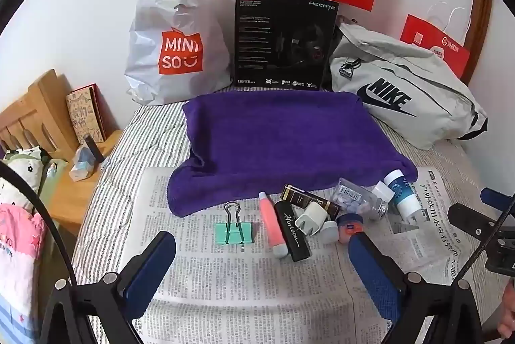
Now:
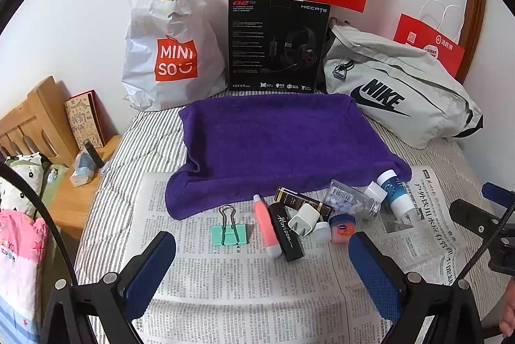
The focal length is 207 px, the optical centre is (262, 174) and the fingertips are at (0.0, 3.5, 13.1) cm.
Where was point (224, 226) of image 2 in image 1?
[229, 225]
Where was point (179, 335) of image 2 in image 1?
[180, 337]
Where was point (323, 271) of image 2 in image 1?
[330, 272]
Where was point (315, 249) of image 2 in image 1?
[322, 249]
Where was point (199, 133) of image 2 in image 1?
[203, 128]
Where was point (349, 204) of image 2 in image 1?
[356, 204]
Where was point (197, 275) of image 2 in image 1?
[199, 275]
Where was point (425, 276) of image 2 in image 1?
[427, 276]
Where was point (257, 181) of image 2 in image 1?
[263, 178]
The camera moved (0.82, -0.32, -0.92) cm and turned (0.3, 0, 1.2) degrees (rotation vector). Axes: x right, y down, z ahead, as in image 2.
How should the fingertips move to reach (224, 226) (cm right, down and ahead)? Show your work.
Same point in image 1: (229, 225)
Lens distortion: small
With the camera's turn undone = (229, 225) rotated by (-0.3, 0, -1.2) degrees = (230, 227)
Shift in x = 230 − 224 = 6 px, too small to triangulate
Estimated depth ≈ 24.2 cm
Right of the camera ≈ -4.6 cm
Down from the camera ≈ 6.4 cm
From the fingertips = (right, down, depth) − fingertips = (-4.6, 6.4, 24.2) − (0.0, 3.5, 13.1) = (-4.6, 2.9, 11.1) cm
Between the fingers? no
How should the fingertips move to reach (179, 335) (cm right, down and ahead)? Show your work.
Same point in image 1: (180, 337)
Lens distortion: too large to triangulate
Estimated depth ≈ 15.8 cm
Right of the camera ≈ -8.9 cm
Down from the camera ≈ 17.1 cm
From the fingertips = (right, down, depth) − fingertips = (-8.9, 17.1, 15.8) − (0.0, 3.5, 13.1) = (-8.9, 13.6, 2.7) cm
Between the fingers? no
